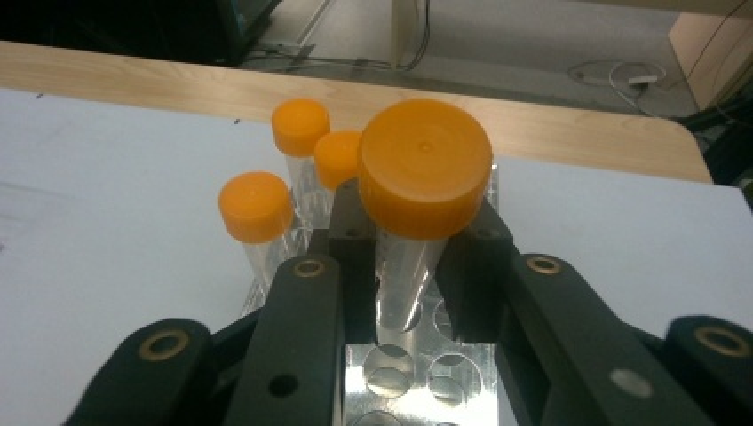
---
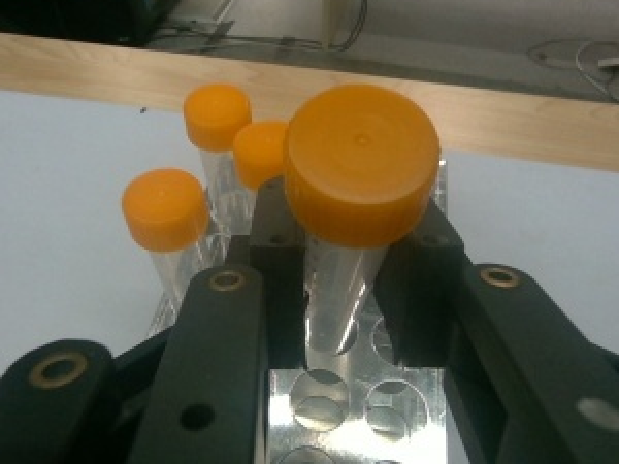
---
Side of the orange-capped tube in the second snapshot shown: left.
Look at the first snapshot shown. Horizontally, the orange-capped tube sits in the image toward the left.
